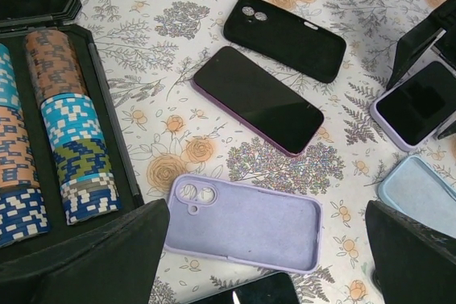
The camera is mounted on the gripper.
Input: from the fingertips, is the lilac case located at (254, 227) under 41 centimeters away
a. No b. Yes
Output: b.
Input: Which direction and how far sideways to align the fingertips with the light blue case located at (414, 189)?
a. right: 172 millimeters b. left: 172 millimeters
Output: a.
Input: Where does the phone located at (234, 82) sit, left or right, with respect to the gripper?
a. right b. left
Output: b.
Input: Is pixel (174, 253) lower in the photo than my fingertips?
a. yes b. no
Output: a.
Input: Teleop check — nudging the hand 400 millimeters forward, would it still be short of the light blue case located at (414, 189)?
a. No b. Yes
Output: a.
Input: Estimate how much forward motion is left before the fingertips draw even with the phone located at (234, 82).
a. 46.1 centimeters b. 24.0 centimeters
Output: b.
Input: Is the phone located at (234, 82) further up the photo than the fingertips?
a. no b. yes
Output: b.
